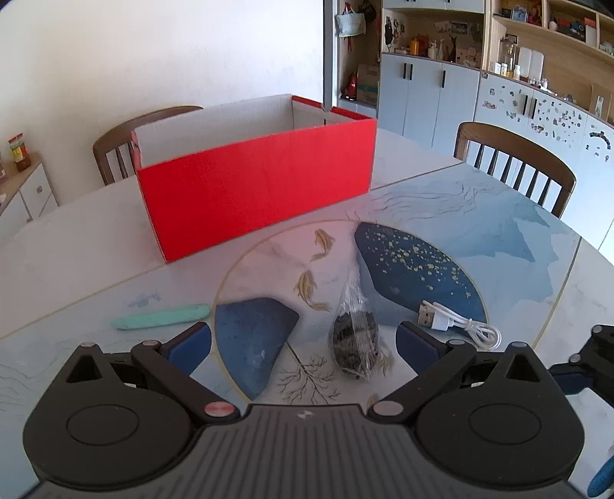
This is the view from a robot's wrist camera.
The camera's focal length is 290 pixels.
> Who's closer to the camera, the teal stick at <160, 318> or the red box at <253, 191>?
the teal stick
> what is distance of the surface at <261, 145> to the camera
25.6 centimetres
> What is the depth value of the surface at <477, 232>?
31.9 centimetres
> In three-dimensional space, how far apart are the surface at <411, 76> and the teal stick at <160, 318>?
250.9 centimetres
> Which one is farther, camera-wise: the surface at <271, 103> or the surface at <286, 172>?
the surface at <271, 103>
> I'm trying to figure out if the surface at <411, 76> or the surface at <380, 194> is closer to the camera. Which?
the surface at <380, 194>
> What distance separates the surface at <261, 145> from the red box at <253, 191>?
5.0 centimetres
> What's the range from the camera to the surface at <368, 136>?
32.3 centimetres
